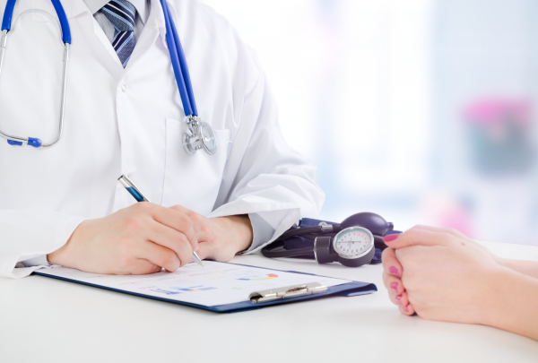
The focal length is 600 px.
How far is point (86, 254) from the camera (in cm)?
58.8
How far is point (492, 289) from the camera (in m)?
0.450
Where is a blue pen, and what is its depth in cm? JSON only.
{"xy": [145, 199], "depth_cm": 62.3}
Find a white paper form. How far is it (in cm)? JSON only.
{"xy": [198, 282], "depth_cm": 54.2}
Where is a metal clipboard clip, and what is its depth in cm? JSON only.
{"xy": [287, 292], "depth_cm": 49.1}
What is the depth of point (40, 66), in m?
0.695
